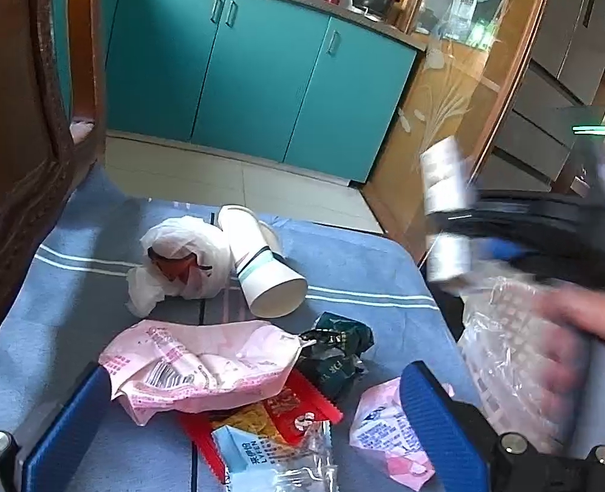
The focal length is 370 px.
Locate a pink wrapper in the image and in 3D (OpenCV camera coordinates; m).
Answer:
(203, 365), at (-0.051, 0.063, 0.184)

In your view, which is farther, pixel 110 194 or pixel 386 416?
pixel 110 194

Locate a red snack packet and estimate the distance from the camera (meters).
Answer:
(300, 410), 0.226 meters

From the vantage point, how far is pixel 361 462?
23.1 centimetres

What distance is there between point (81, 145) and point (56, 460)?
1.021 feet

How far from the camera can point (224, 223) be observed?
0.322 m

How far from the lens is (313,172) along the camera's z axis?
1730mm

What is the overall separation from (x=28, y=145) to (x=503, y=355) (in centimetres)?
42.1

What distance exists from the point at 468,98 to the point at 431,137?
23.6cm

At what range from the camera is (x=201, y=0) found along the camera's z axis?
117.8 cm

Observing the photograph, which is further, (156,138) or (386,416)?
(156,138)

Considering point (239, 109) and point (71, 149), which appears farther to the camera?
point (239, 109)

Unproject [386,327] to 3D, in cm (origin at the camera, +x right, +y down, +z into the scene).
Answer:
(8.5, 8.0, 36.1)

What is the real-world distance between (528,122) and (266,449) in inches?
75.28

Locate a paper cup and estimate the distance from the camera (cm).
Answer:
[266,266], 29.9 cm

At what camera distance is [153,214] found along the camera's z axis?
0.385 meters

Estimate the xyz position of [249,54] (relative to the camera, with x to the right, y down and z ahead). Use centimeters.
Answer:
(-19.0, -77.1, 135.4)

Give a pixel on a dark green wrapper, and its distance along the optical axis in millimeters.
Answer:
[336,356], 239 millimeters

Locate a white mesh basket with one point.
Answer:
(512, 334)

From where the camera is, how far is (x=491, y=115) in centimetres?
103.5

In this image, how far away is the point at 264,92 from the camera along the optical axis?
146.0 centimetres

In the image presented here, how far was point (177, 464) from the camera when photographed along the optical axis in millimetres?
191

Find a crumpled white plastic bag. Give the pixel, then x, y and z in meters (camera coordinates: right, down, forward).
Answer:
[181, 257], at (-0.092, 0.009, 0.276)
